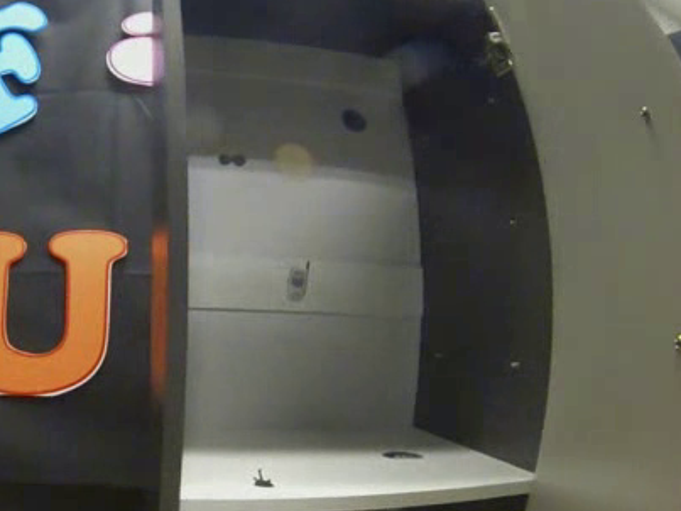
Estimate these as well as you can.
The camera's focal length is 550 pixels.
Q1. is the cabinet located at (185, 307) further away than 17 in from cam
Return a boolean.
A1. False

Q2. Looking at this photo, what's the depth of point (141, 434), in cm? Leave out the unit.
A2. 68.2

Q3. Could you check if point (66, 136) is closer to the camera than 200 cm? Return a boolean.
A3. True

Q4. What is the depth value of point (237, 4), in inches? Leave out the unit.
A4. 23.4

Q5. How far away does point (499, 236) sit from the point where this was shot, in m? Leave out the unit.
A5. 0.592

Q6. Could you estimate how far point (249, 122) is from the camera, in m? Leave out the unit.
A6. 0.710

